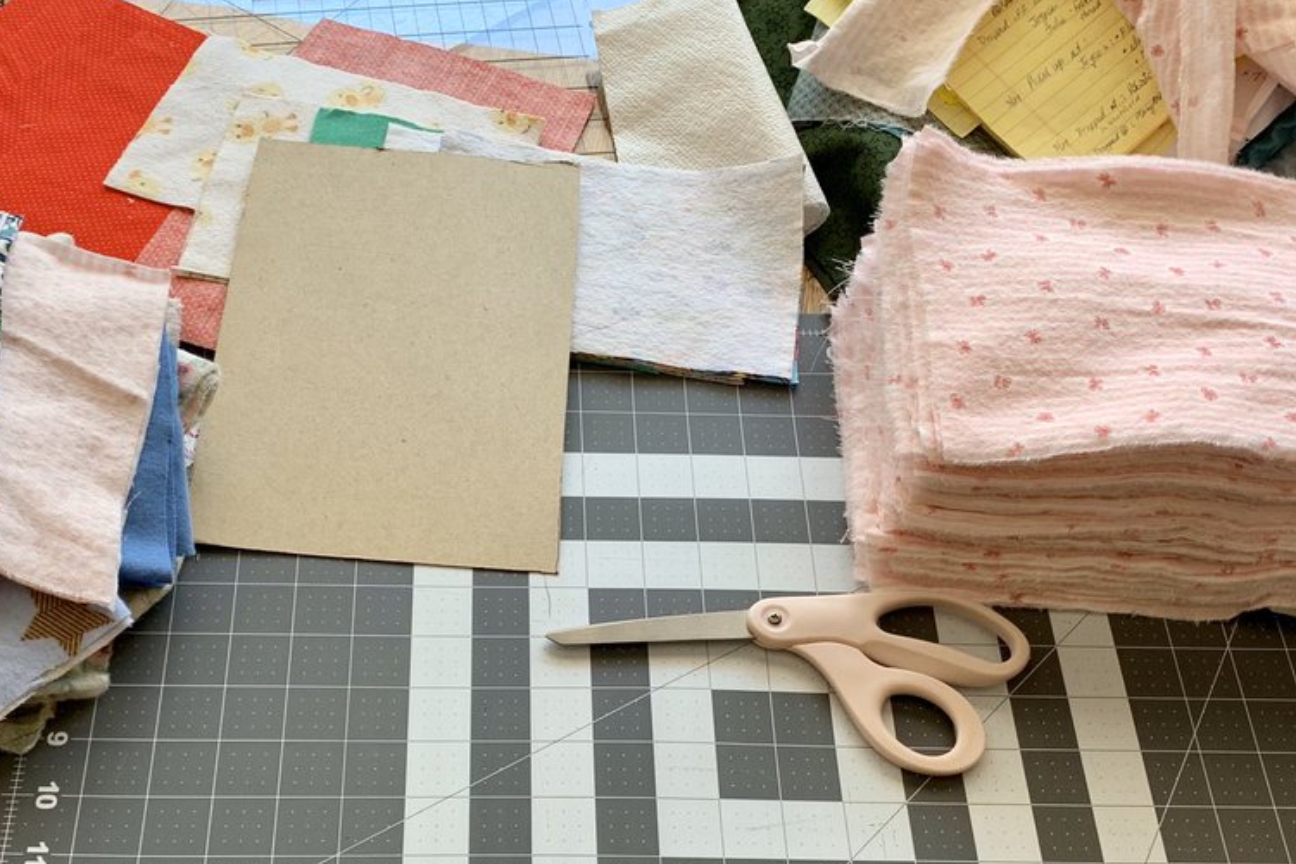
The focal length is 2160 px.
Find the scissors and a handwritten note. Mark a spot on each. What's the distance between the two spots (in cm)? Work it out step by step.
Scissors: pixel (856, 661), depth ~ 92.3 cm
Handwritten note: pixel (1058, 73), depth ~ 103.7 cm
Gap across the image ~ 29.2 cm
Depth gap = 103.7 - 92.3 = 11.4 cm
Distance = sqrt(gap across the image**2 + depth gap**2) = sqrt(29.2**2 + 11.4**2) = 31.3 cm
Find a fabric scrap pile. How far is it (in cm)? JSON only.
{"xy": [1172, 392], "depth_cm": 88.0}
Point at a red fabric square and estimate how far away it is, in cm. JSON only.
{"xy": [38, 112], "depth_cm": 106.3}
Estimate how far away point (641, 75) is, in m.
1.093
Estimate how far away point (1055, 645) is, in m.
0.945
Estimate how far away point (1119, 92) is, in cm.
102.8
